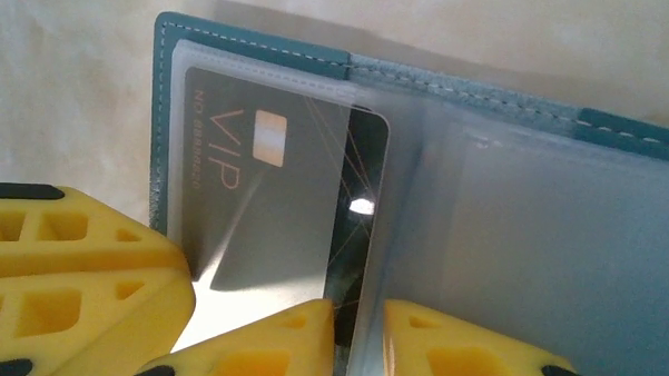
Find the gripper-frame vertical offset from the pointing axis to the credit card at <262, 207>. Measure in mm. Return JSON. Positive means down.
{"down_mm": -17}
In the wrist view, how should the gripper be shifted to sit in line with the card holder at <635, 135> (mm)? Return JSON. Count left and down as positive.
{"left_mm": -44, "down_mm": -45}
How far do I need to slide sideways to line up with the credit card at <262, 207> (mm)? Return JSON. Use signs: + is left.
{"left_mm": 22}
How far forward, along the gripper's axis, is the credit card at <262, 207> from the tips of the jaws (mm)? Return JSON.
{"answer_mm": 18}
